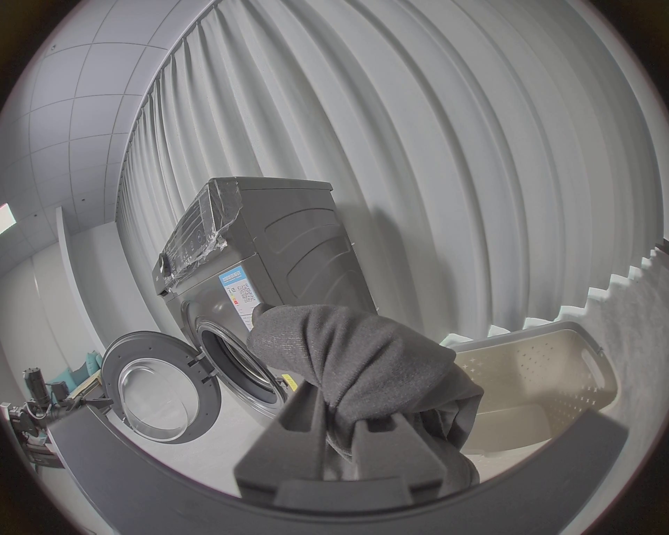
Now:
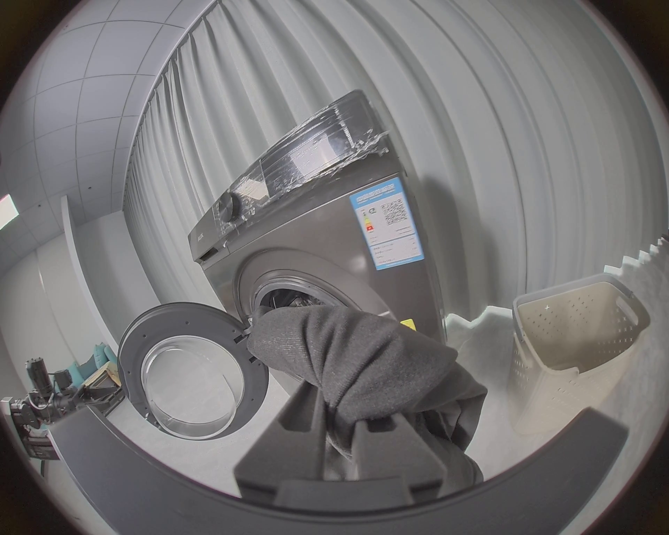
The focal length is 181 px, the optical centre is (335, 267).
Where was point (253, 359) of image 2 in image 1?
[205, 380]
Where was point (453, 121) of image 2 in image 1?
[403, 146]
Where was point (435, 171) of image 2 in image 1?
[383, 203]
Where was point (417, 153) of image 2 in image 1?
[365, 184]
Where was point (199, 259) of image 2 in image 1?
[160, 294]
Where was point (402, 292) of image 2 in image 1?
hidden
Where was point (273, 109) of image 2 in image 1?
[234, 142]
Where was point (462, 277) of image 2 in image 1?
[415, 307]
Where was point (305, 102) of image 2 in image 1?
[259, 136]
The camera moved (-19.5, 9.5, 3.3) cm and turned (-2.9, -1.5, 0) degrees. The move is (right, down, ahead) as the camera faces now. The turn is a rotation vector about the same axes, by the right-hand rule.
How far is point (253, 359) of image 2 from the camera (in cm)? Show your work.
In image 1: (205, 380)
Lens distortion: too large to triangulate
Depth ≈ 47.2 cm
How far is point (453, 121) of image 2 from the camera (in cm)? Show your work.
In image 1: (403, 146)
Lens distortion: too large to triangulate
Depth ≈ 51.0 cm
